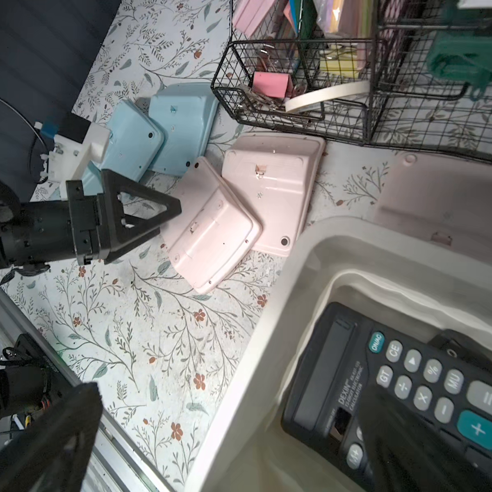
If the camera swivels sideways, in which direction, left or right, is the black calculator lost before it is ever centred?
left
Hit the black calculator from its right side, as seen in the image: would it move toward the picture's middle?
yes
